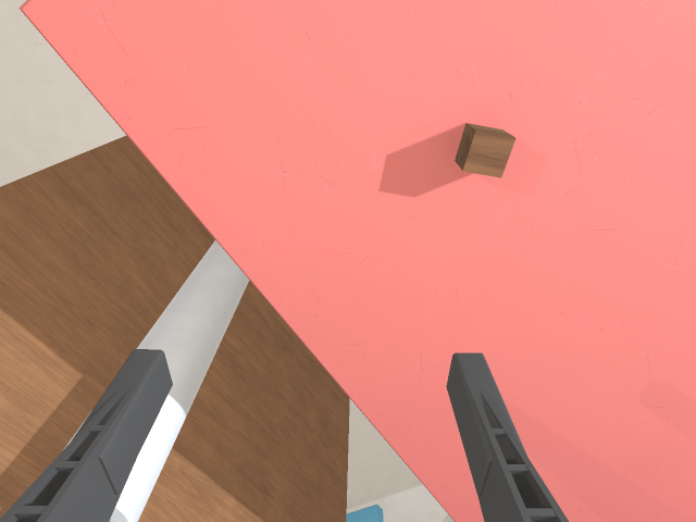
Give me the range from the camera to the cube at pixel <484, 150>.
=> 18.4 cm
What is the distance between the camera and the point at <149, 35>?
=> 18.2 cm
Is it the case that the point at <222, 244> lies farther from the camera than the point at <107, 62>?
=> yes
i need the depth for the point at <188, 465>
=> 57.3 cm
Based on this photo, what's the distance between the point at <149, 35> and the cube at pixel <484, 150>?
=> 16.2 cm
